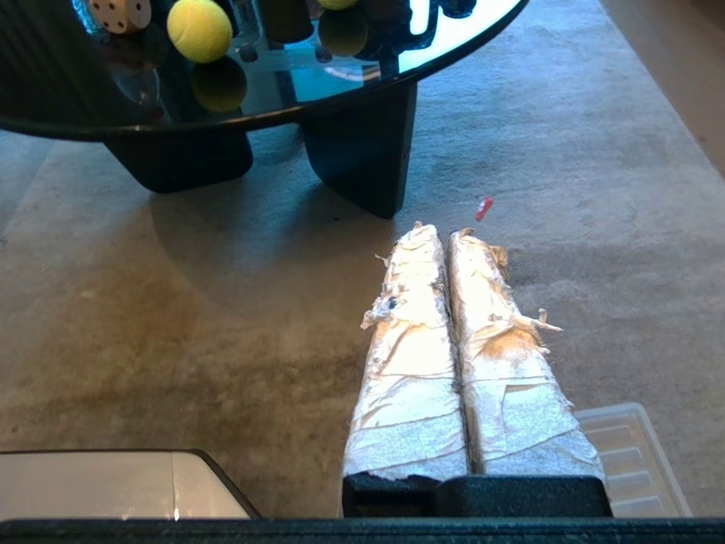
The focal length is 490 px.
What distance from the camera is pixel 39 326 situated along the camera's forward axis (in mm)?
909

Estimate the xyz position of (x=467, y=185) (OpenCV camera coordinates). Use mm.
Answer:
(223, -183, 1016)

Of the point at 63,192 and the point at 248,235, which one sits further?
the point at 63,192

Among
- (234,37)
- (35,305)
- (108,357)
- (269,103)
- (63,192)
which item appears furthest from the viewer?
(63,192)

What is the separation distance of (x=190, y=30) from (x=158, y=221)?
0.588 m

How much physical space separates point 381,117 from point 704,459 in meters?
0.693

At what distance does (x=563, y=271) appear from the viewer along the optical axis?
2.814 feet

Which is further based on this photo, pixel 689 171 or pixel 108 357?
pixel 689 171

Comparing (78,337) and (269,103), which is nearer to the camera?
(269,103)

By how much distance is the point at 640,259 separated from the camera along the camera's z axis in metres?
0.857

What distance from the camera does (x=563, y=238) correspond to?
0.906 m

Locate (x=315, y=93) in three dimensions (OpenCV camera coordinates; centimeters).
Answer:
(-4.9, -18.8, 51.6)

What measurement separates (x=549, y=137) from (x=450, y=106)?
256 millimetres

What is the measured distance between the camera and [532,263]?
87.7 cm

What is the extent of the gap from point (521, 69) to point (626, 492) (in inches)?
41.40

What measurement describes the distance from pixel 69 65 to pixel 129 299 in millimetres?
449

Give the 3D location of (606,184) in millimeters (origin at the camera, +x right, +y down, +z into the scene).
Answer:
(514, -184, 981)

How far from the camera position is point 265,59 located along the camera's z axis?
1.867 ft

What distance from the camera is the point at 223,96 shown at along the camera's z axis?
0.525m

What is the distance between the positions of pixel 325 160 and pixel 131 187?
455mm

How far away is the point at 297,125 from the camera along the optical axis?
3.897 ft

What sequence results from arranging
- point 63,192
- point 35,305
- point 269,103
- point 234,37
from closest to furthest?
point 269,103
point 234,37
point 35,305
point 63,192

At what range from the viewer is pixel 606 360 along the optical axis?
29.38 inches
